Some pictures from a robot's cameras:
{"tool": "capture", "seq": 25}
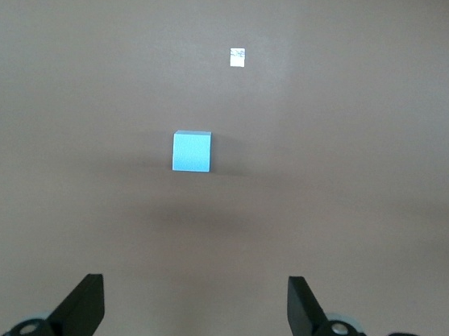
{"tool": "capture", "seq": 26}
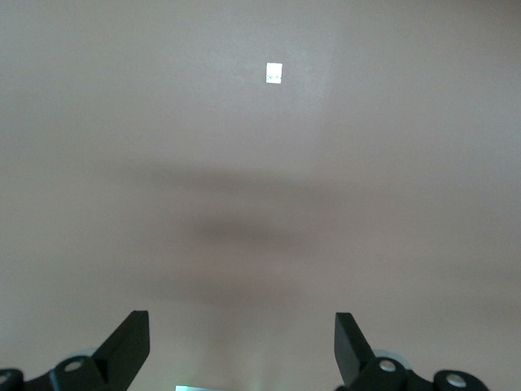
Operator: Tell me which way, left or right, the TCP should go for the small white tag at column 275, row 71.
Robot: Right
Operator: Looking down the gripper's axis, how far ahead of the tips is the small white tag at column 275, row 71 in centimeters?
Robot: About 36 cm
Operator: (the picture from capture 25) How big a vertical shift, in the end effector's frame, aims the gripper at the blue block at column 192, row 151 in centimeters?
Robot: 5 cm up
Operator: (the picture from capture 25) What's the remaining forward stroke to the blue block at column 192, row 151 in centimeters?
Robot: About 36 cm
